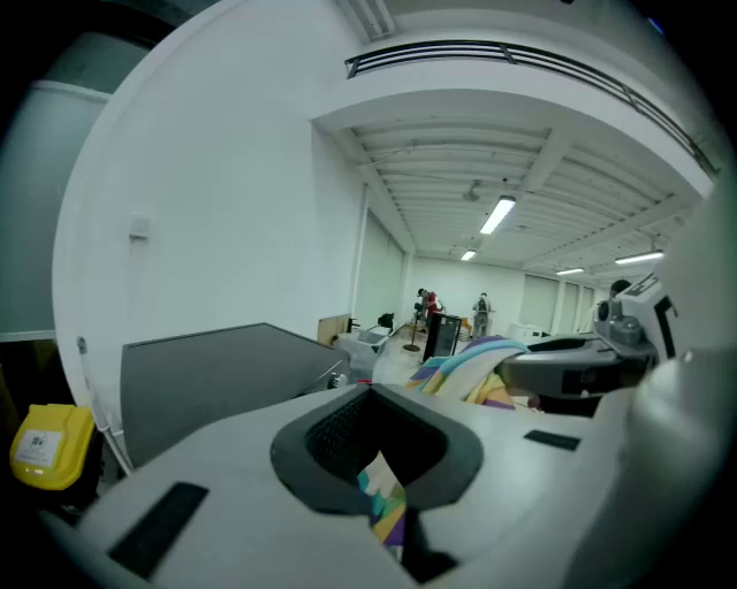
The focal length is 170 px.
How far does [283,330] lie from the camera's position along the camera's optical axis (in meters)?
0.70

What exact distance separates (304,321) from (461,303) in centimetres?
496.0

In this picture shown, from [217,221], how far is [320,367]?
882 mm

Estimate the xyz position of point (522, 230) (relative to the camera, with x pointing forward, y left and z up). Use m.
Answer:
(2.663, -3.061, 1.309)

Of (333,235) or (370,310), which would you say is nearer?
(333,235)

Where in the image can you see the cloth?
(386,503)

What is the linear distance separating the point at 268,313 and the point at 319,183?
3.792 ft

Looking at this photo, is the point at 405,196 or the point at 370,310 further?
the point at 370,310

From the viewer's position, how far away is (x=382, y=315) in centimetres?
435.9

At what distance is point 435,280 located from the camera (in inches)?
208.53

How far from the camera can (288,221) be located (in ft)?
3.69

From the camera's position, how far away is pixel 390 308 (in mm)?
4976

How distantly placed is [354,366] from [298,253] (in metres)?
1.23

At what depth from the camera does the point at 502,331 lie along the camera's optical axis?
463.2cm

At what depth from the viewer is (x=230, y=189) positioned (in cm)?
69.7

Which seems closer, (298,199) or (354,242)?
(298,199)

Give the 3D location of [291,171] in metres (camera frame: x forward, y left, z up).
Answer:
(1.042, 0.545, 0.900)

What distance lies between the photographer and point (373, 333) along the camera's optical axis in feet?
7.01
